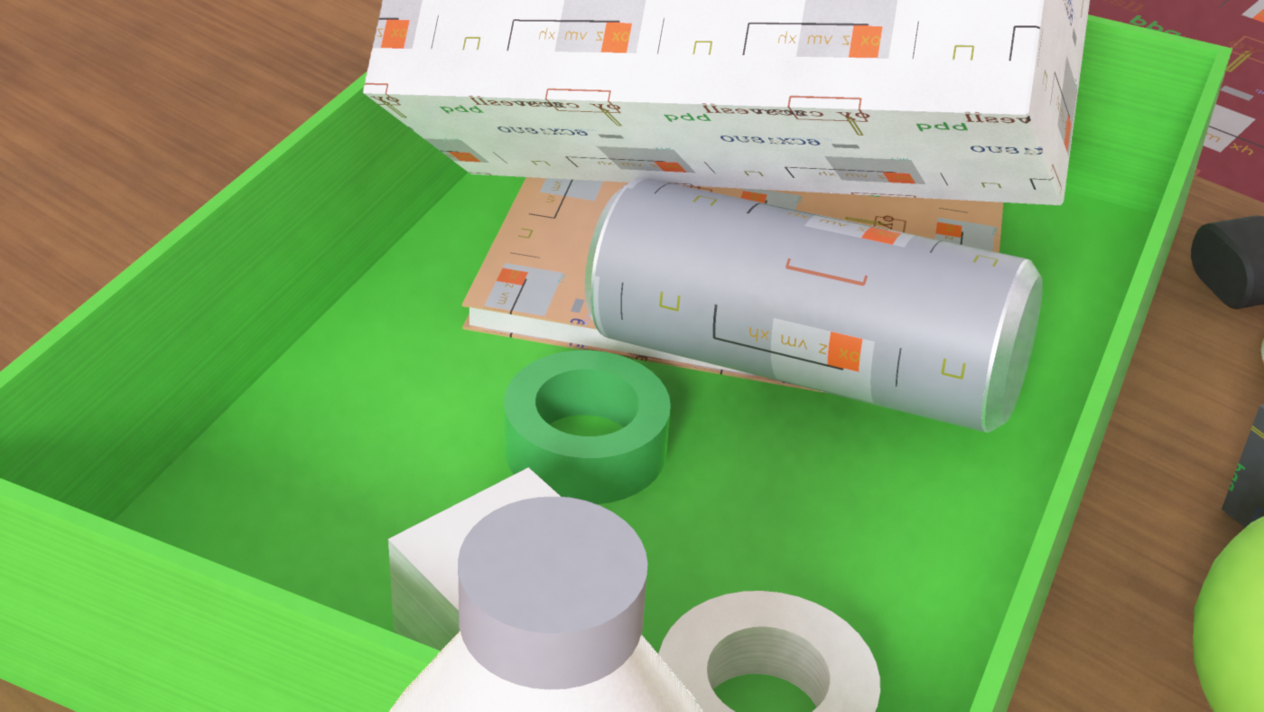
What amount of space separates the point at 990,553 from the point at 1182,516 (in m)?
0.068

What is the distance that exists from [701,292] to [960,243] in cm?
14.1

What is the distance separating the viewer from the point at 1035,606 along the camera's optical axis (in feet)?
1.367

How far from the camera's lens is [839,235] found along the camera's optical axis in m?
0.504

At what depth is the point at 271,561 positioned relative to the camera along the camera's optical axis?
48.2cm

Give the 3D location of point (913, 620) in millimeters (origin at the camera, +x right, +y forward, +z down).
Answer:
(80, 477, 75)

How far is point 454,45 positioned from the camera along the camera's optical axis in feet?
1.641

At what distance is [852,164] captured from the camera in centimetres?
49.4

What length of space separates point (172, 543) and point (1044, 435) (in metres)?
0.274

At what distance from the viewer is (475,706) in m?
0.270

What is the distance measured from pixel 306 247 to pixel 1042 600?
25.8cm

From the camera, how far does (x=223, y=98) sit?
688mm

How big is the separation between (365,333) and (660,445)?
0.119 metres

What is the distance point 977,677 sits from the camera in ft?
1.513

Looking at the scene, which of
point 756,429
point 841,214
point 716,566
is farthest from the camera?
point 841,214

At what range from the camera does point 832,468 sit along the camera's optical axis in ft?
1.723

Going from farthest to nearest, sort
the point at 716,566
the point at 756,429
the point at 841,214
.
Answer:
the point at 841,214
the point at 756,429
the point at 716,566

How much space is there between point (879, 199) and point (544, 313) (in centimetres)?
14.5

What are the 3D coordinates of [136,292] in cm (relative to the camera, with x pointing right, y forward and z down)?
(-13.8, 46.9, -1.8)

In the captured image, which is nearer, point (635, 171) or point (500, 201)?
point (635, 171)

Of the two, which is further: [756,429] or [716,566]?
[756,429]

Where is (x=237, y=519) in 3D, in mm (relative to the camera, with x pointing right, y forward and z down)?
(-117, 495, 48)

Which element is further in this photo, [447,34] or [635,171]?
[635,171]
